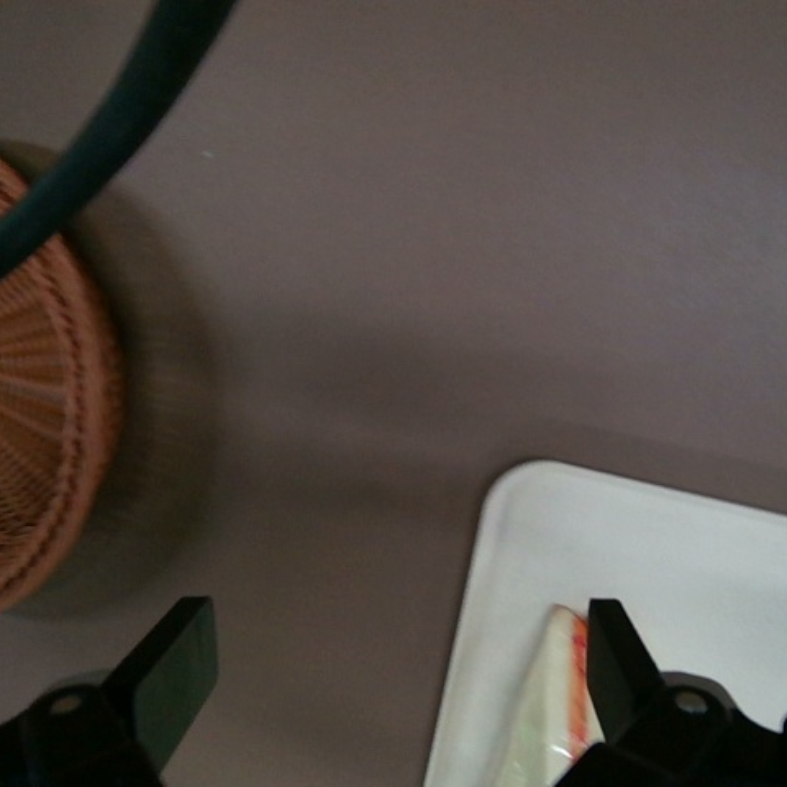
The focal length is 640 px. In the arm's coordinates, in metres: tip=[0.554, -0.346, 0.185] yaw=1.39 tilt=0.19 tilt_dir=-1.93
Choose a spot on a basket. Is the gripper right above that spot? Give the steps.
Basket: at (25, 368)
Where the gripper would land: (493, 455)
Error right in the picture ≈ -0.274 m
Error up in the picture ≈ 0.047 m
Picture right, in the arm's axes = (cos(yaw), sin(yaw)) = (cos(1.39), sin(1.39)) = (0.180, 0.984)
Picture up, in the arm's axes = (-sin(yaw), cos(yaw)) = (-0.984, 0.180)
Move = error right * picture right + error up * picture up = -0.274 * (0.180, 0.984) + 0.047 * (-0.984, 0.180) = (-0.096, -0.261) m
Target = tip + move = (0.554, -0.346) + (-0.096, -0.261) = (0.458, -0.607) m
Length of the move = sqrt((-0.096)^2 + (-0.261)^2) = 0.278 m
Lined up (within 0.02 m)? 0.278 >= 0.02, so no
